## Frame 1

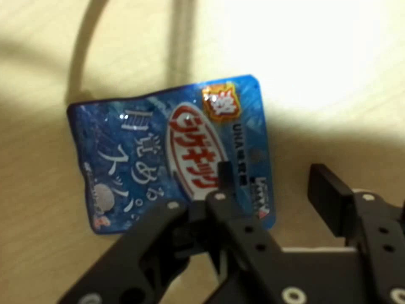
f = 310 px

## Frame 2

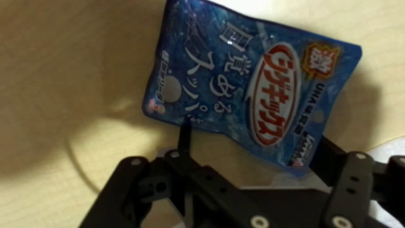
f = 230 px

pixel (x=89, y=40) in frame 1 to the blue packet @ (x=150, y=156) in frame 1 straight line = 8.0 cm
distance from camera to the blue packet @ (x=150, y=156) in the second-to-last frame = 18.7 cm
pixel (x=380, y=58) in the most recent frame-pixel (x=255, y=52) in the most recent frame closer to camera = pixel (x=255, y=52) in the most recent frame
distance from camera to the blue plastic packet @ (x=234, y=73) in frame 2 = 12.8 cm
